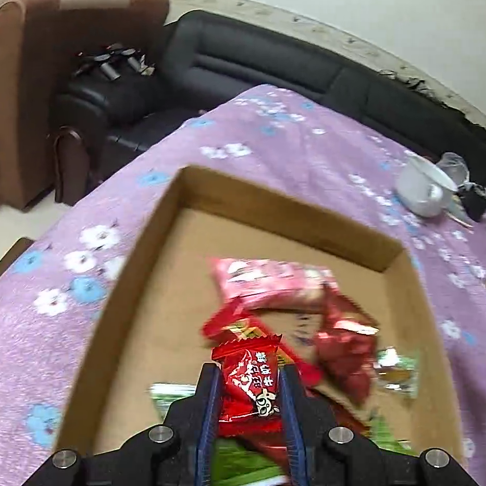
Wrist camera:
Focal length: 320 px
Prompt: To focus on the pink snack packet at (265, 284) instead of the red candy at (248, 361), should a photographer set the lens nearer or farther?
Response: Farther

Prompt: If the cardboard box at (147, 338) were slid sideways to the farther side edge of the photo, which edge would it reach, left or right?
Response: Right

